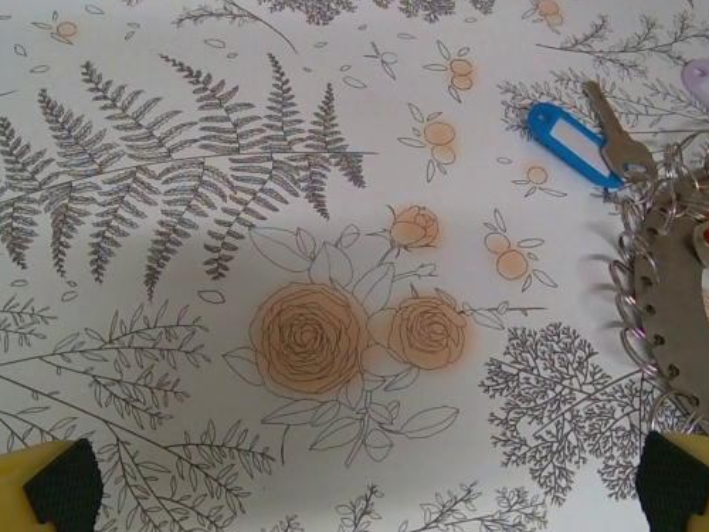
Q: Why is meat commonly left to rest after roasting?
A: Resting helps the meat retain its juices when it is carved.
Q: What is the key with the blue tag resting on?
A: A surface with a floral print
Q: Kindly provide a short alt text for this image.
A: A gripper's view of a tagged key and a ringed metal object on a botanical-patterned surface.
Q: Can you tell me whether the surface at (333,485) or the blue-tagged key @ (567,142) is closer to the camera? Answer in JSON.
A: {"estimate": "surface at (333,485)"}
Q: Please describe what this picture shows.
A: The picture shows a white surface printed with ferns, leafy sprigs and orange-tinted roses, with a blue-tagged key and a metal object fitted with many wire rings at the right, and parts of a yellow and black gripper at the lower corners.
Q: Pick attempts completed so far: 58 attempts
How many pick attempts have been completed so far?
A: 58 attempts
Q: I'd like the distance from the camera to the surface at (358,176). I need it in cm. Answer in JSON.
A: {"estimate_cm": 21.3}
